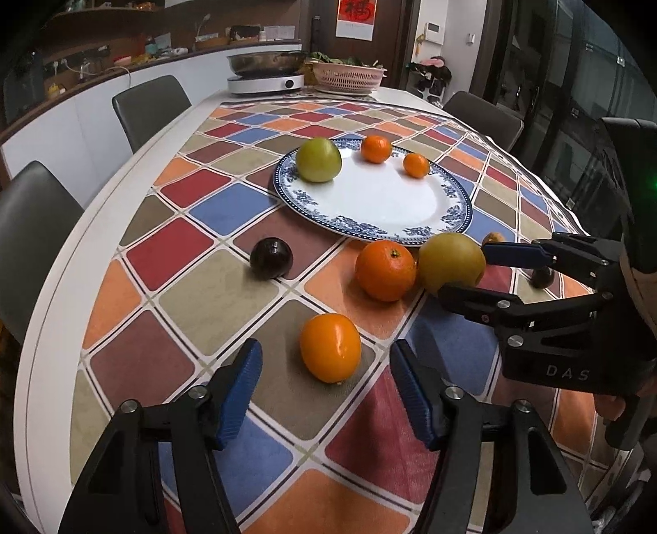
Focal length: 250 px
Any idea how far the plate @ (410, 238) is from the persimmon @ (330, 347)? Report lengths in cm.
11.9 cm or so.
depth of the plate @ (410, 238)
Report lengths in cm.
Somewhere near 19.3 cm.
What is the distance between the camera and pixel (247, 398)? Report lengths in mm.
Estimated at 95 mm.
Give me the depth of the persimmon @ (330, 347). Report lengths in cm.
It's roughly 11.9 cm from the lens.
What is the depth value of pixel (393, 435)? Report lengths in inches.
About 4.5 in.
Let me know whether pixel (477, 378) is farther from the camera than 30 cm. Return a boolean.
false
